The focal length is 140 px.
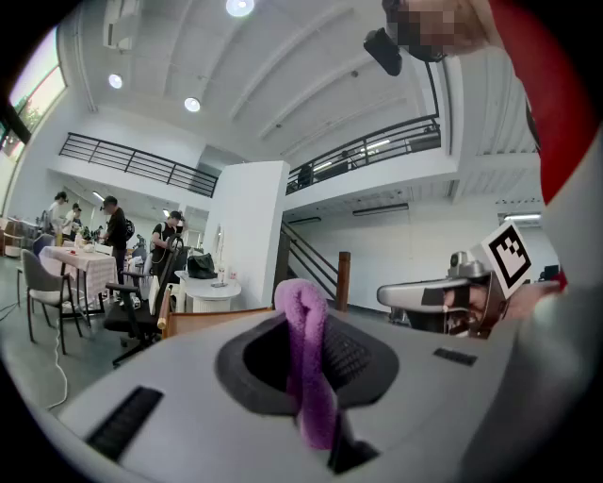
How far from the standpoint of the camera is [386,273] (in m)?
2.695

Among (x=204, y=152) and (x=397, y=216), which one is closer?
(x=397, y=216)

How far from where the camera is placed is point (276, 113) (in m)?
3.619

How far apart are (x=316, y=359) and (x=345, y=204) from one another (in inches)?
133.95

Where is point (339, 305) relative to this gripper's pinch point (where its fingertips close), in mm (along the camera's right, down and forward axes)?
(556, 919, 1902)

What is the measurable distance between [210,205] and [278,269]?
401.4 cm

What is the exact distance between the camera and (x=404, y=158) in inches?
65.31

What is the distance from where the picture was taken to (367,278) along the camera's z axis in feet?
9.634

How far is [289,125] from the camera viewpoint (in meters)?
4.002

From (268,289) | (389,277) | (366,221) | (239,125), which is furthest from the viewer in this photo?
(239,125)

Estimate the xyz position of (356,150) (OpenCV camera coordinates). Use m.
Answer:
(1.108, -1.864, 2.519)

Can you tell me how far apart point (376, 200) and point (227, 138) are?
5.083 meters

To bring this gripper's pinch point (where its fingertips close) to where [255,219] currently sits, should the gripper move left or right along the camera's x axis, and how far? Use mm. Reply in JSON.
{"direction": "left", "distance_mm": 479}

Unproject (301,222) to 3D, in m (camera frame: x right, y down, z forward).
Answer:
(-0.043, -0.549, 4.044)

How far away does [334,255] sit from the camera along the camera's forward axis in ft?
11.733

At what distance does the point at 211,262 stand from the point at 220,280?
374mm

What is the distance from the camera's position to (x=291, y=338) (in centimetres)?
8.8

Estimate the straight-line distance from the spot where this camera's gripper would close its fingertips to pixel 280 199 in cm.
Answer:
120.6

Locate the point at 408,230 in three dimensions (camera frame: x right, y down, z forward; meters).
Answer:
(2.202, -0.221, 2.552)

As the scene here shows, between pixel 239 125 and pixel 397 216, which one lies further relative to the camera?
pixel 239 125

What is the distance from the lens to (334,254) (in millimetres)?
3583

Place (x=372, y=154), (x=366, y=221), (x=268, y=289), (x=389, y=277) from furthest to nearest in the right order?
(x=366, y=221)
(x=389, y=277)
(x=372, y=154)
(x=268, y=289)

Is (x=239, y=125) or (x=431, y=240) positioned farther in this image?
(x=239, y=125)

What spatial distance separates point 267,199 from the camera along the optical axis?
51.08 inches

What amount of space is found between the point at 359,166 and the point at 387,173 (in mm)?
556

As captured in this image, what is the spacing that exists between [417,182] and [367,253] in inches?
71.64

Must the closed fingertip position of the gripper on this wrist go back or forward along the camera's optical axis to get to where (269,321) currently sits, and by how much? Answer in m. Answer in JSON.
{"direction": "back", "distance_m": 0.025}
